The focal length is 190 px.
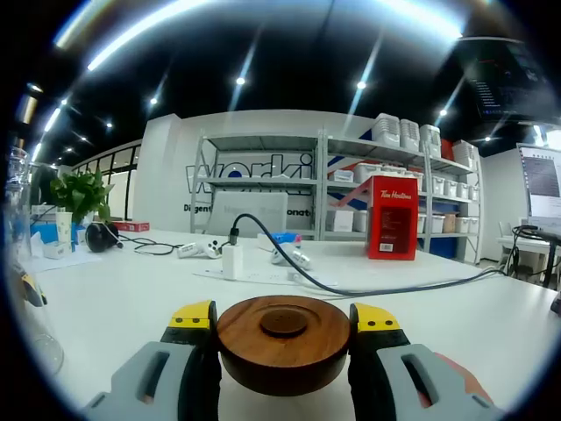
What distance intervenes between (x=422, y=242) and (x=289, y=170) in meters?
2.040

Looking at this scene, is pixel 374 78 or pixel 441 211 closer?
pixel 374 78

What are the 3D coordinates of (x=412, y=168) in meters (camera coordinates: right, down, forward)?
(1.923, -0.743, 2.404)

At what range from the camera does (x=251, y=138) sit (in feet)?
6.793

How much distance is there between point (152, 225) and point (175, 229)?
444 mm

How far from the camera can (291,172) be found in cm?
254.0

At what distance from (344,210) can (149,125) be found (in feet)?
11.877

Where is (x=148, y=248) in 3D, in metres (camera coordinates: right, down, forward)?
(-0.460, 0.106, 0.476)

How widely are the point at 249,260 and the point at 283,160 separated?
2227mm

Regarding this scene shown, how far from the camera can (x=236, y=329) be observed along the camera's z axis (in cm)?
7.6

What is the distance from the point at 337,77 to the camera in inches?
77.24

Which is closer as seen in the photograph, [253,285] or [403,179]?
[253,285]

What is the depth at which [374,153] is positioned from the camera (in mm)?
2218

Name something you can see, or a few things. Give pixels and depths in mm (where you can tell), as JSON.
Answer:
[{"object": "wooden lid", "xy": [283, 344], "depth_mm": 68}, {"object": "black cable", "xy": [351, 293]}, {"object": "red box", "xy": [392, 217], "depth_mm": 513}, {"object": "white adapter", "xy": [232, 260], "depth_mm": 329}, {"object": "potted plant", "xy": [77, 195]}, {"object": "white table", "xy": [491, 324]}]

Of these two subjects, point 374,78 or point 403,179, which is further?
point 374,78

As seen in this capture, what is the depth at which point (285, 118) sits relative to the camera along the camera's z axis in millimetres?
2553

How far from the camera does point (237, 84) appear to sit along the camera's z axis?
1900 mm

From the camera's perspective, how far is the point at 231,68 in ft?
5.870
